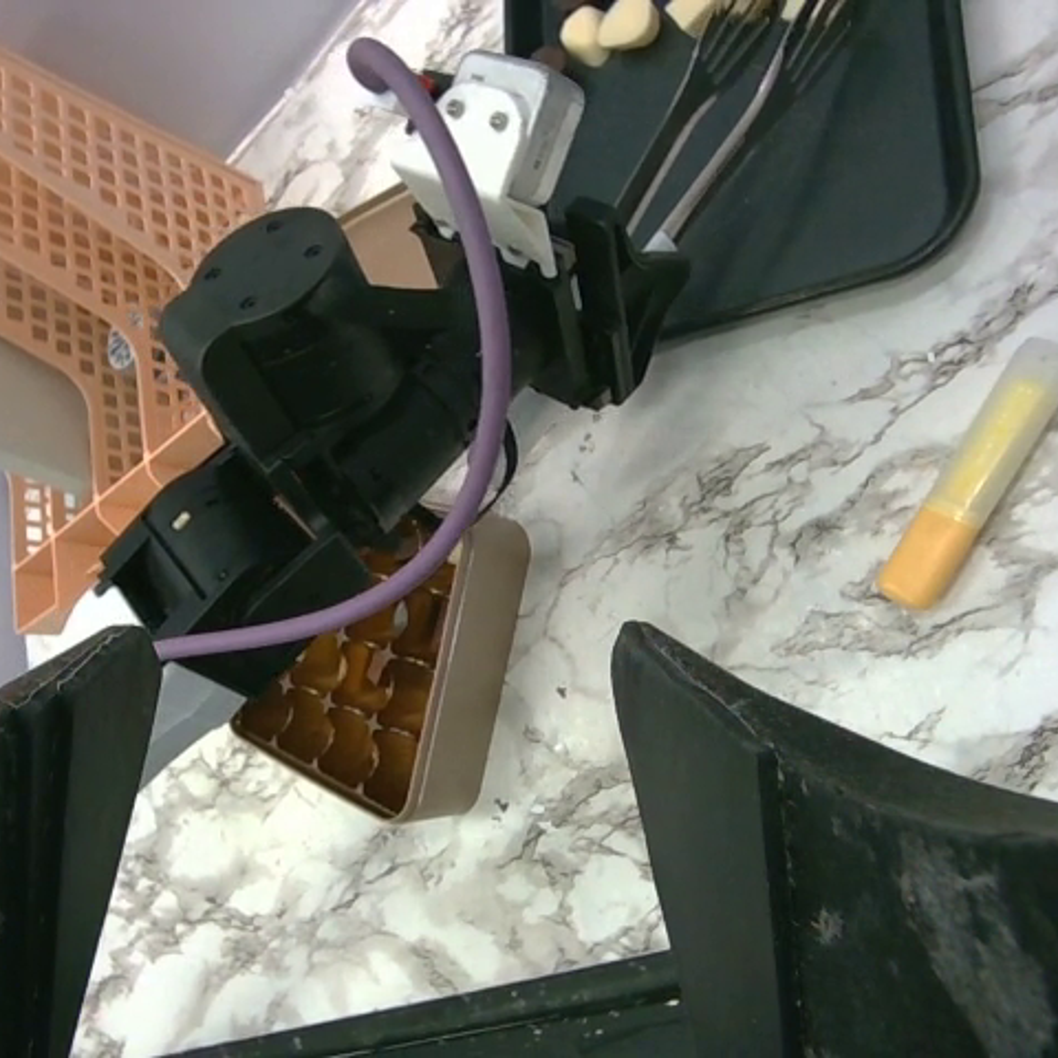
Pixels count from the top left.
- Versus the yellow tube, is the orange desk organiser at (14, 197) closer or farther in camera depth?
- farther
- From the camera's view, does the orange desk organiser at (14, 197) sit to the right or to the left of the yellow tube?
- left
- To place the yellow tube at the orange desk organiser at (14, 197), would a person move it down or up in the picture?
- up
